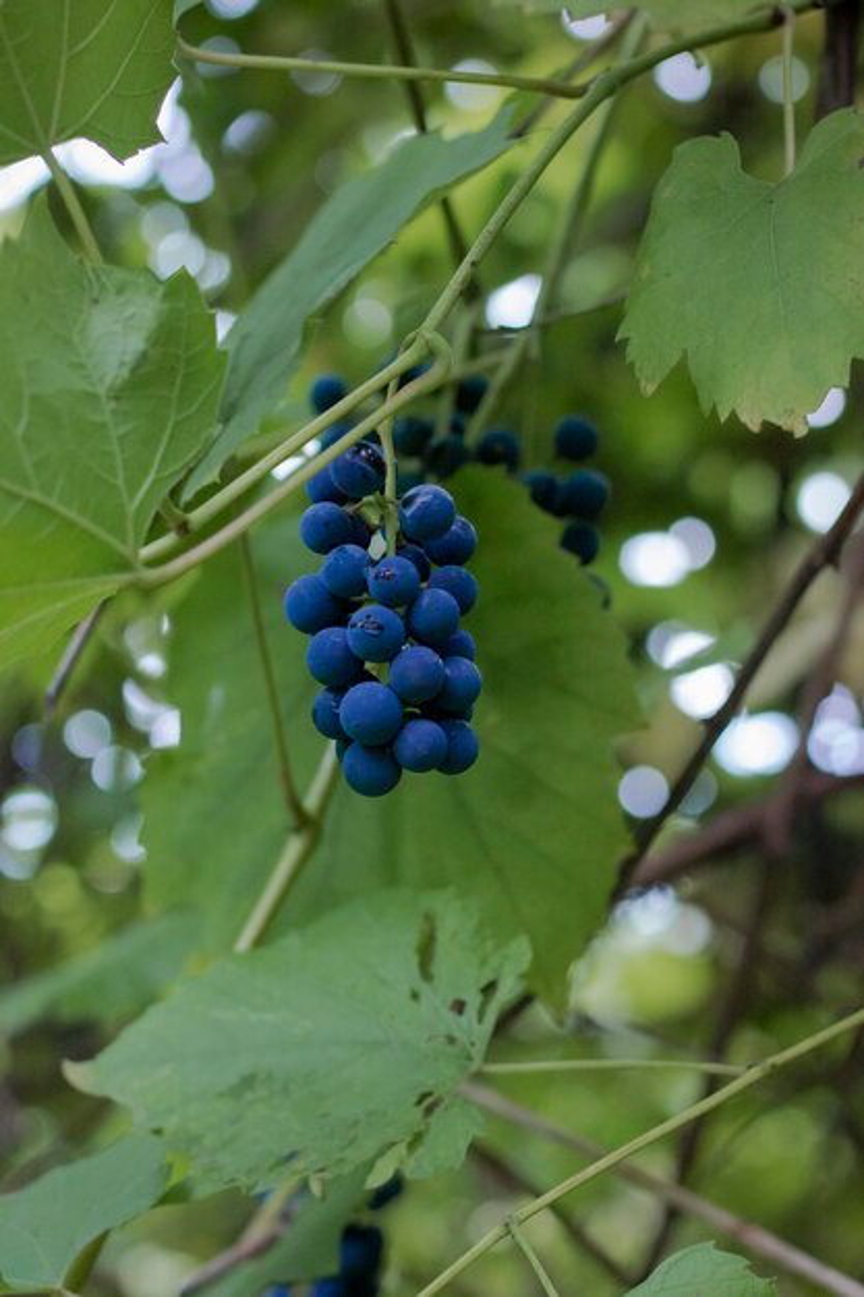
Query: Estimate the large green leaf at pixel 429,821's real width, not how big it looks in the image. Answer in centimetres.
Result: 12.8
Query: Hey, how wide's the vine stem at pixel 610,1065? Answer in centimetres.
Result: 0.2
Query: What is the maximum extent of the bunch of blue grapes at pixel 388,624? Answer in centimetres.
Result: 7.9
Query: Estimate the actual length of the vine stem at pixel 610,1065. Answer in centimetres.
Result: 6.0
